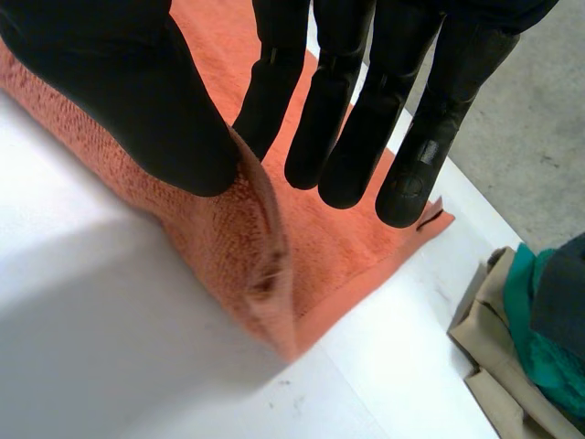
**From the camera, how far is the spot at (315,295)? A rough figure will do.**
I'd say 0.21 metres.

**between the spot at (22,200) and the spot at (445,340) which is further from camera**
The spot at (445,340), by depth.

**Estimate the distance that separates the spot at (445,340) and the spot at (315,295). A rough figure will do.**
Roughly 0.13 metres in a straight line.

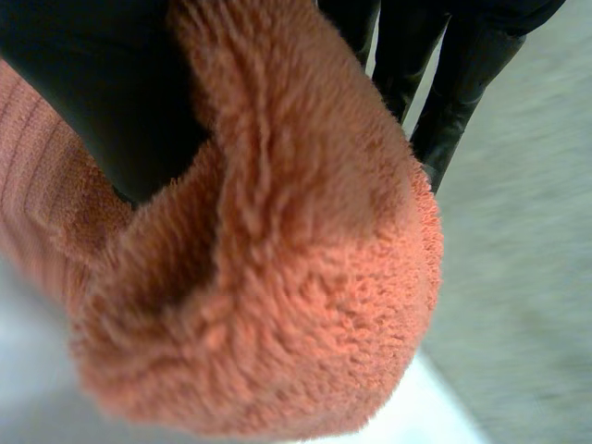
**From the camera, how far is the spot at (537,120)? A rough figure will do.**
I'd say 0.51 metres.

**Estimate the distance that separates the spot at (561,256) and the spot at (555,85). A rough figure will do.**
Roughly 0.24 metres in a straight line.

